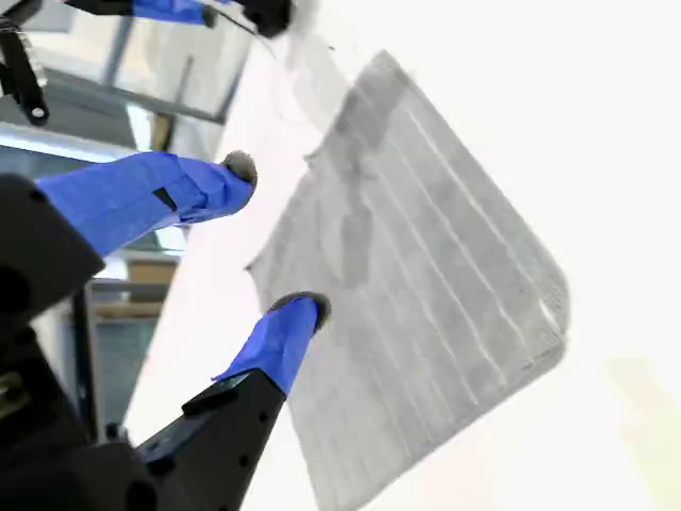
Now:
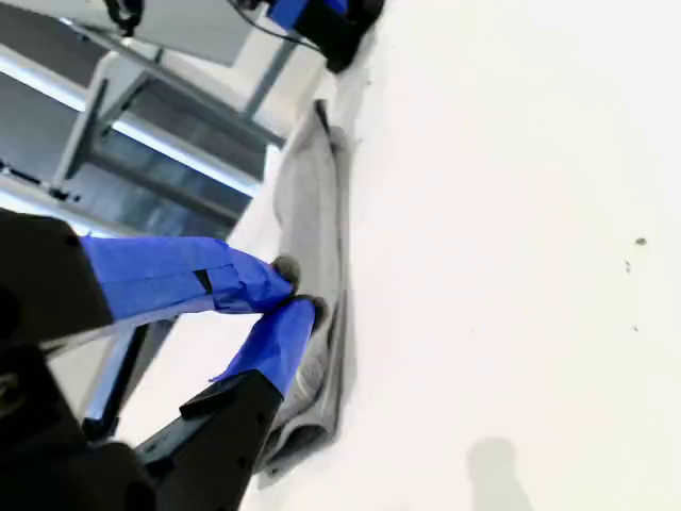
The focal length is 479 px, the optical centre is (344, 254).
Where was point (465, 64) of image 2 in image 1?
[465, 23]
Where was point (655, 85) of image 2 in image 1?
out of view
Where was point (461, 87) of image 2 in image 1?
[471, 47]
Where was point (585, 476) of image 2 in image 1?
out of view
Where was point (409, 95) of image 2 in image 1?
[402, 56]
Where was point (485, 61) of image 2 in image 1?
[491, 20]
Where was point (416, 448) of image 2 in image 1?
[574, 363]
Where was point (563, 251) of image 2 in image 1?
[657, 191]
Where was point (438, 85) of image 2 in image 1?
[439, 45]
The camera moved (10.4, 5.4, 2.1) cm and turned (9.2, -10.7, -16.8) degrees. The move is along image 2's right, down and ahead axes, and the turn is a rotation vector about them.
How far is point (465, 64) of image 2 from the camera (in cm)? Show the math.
In image 1: (465, 23)
Lens distortion: small
Without the rotation = (465, 23) rotated by (-9.2, 10.7, 16.8) degrees = (609, 155)
Shift in x = 609 - 465 = 144 px
Pixels from centre = 609 - 344 = 265 px
Depth = (focal length × move right - pixels from centre × move ahead) / shift = (479 × 10.4 - 265 × 2.1) / 144 = (4981.6 - 556.5) / 144 = 4425.1 / 144 = 30.7 cm
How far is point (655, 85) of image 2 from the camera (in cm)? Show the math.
In image 1: out of view, so can't triangulate
Depth ≈ 17.2 cm
